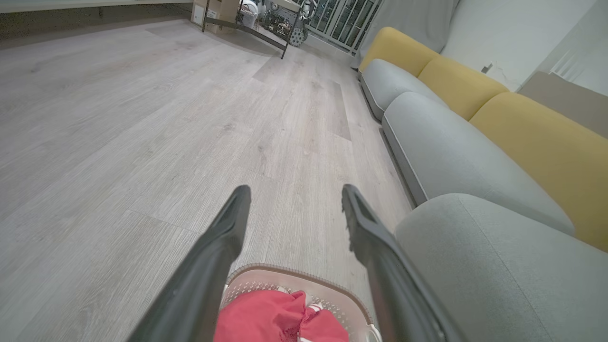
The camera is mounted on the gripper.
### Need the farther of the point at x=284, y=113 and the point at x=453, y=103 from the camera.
Looks like the point at x=453, y=103.

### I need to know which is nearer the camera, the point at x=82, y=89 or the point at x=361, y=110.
Pretty sure it's the point at x=82, y=89.

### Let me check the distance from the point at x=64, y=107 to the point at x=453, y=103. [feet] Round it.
8 feet or so.

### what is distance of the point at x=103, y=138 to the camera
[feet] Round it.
Depth: 2 feet.

